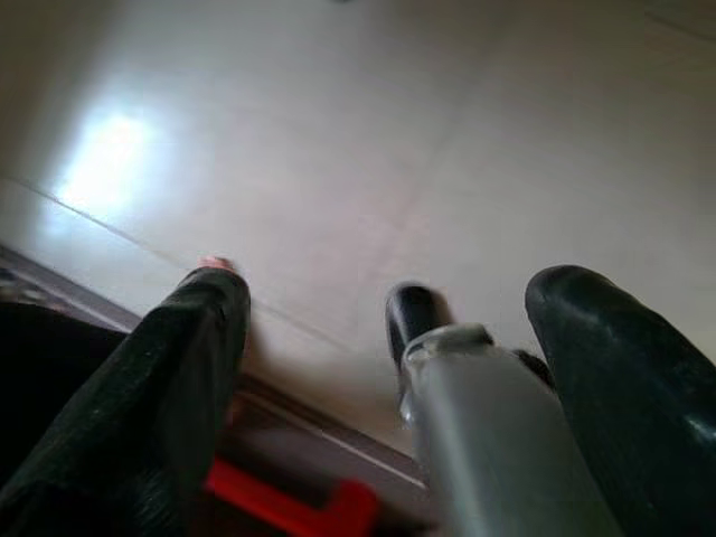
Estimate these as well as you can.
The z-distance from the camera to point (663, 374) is 63 mm.
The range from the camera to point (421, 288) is 603 mm.
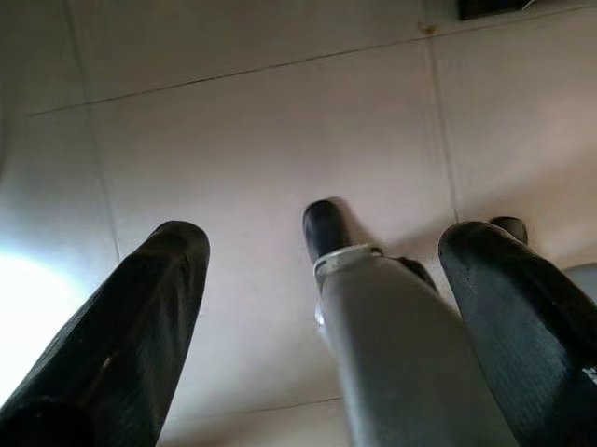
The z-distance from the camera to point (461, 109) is 615 mm.
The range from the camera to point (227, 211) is 632 mm.
